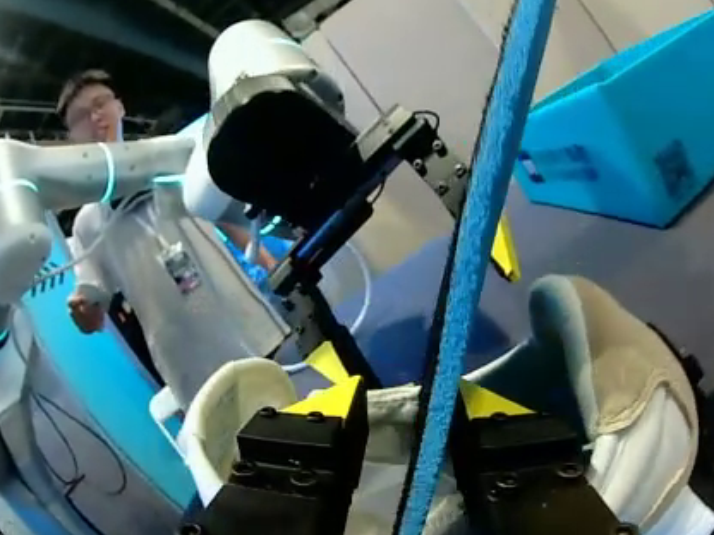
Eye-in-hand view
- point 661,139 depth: 8 inches
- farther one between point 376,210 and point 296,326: point 376,210
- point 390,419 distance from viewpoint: 5 inches
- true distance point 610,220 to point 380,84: 64 inches
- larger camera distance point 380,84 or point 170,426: point 170,426
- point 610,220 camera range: 13 inches
